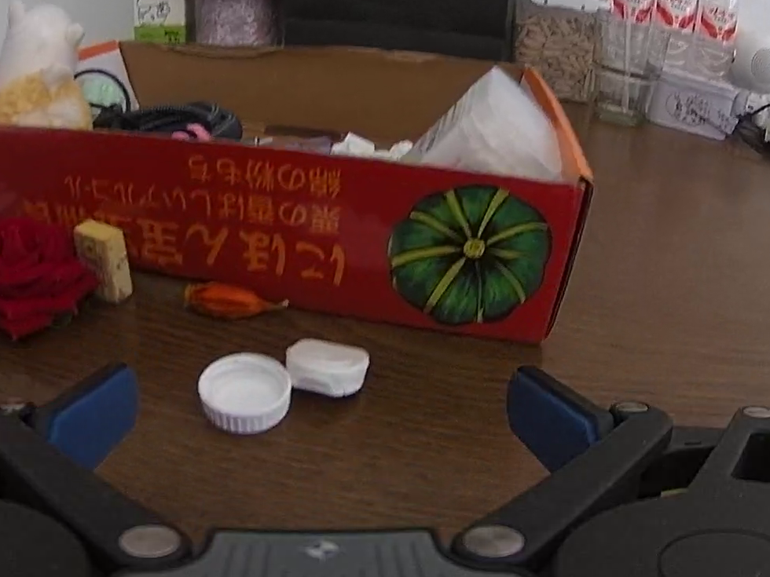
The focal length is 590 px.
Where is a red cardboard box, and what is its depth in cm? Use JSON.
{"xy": [355, 236], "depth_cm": 21.7}
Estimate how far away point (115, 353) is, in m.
0.210
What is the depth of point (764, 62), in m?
0.556
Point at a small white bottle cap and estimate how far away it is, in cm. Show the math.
Pixel: (246, 389)
Endpoints: (199, 394), (290, 394)
Span in pixels = 290 - 199 = 91 px
Real span ≈ 2.9 cm
Depth = focal length · real span / span in pixels = 590 · 2.9 / 91 = 18.8 cm
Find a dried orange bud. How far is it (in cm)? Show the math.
Pixel: (220, 301)
Endpoints: (184, 294), (269, 310)
Span in pixels = √((269 - 184)² + (310 - 294)²) = 86 px
Real span ≈ 3.5 cm
Depth = focal length · real span / span in pixels = 590 · 3.5 / 86 = 24.0 cm
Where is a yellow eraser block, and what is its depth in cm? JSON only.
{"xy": [102, 244], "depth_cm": 22.7}
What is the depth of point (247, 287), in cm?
24.1
